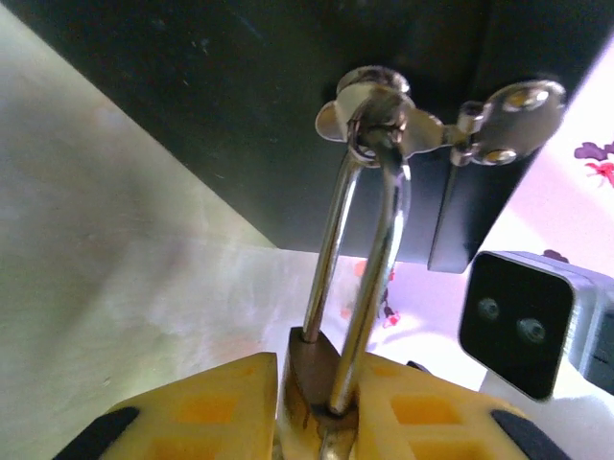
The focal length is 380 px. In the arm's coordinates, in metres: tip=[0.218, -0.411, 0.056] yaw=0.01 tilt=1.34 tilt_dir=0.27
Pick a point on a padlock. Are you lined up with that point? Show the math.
Padlock: at (308, 368)
Spot straight below the gripper: (167, 325)
Offset right in the picture ≈ -0.015 m, ignoring height (the point only appears right of the landing spot because of the viewpoint)
Offset up in the picture ≈ 0.004 m
Picture right, in the arm's axes = (cos(yaw), sin(yaw)) = (cos(0.01), sin(0.01)) = (1.000, 0.010)
Picture up, in the arm's axes = (-sin(yaw), cos(yaw)) = (-0.010, 1.000)
Move = offset right × picture right + offset up × picture up = -0.015 × (1.000, 0.010) + 0.004 × (-0.010, 1.000) = (-0.015, 0.004) m
Target = tip + move = (0.218, -0.411) + (-0.015, 0.004) = (0.203, -0.407) m
Length of the move = √((-0.015)² + 0.004²) = 0.016 m
Lined up (within 0.02 m)? 0.016 < 0.02, so yes
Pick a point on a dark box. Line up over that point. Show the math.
Dark box: at (240, 96)
Spot straight below the gripper: (167, 325)
Offset right in the picture ≈ -0.019 m, ignoring height (the point only appears right of the landing spot because of the viewpoint)
Offset up in the picture ≈ 0.058 m
Picture right, in the arm's axes = (cos(yaw), sin(yaw)) = (cos(0.01), sin(0.01)) = (1.000, 0.010)
Picture up, in the arm's axes = (-sin(yaw), cos(yaw)) = (-0.010, 1.000)
Move = offset right × picture right + offset up × picture up = -0.019 × (1.000, 0.010) + 0.058 × (-0.010, 1.000) = (-0.020, 0.058) m
Target = tip + move = (0.218, -0.411) + (-0.020, 0.058) = (0.198, -0.353) m
Length of the move = √((-0.020)² + 0.058²) = 0.061 m
Lined up to begin with (within 0.02 m)? 0.061 ≥ 0.02, so no
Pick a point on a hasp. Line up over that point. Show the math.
Hasp: at (426, 129)
Spot straight below the gripper: (167, 325)
Offset right in the picture ≈ -0.021 m, ignoring height (the point only appears right of the landing spot because of the viewpoint)
Offset up in the picture ≈ 0.053 m
Picture right, in the arm's axes = (cos(yaw), sin(yaw)) = (cos(0.01), sin(0.01)) = (1.000, 0.010)
Picture up, in the arm's axes = (-sin(yaw), cos(yaw)) = (-0.010, 1.000)
Move = offset right × picture right + offset up × picture up = -0.021 × (1.000, 0.010) + 0.053 × (-0.010, 1.000) = (-0.022, 0.053) m
Target = tip + move = (0.218, -0.411) + (-0.022, 0.053) = (0.196, -0.358) m
Length of the move = √((-0.022)² + 0.053²) = 0.057 m
Lined up to begin with (within 0.02 m)? 0.057 ≥ 0.02, so no
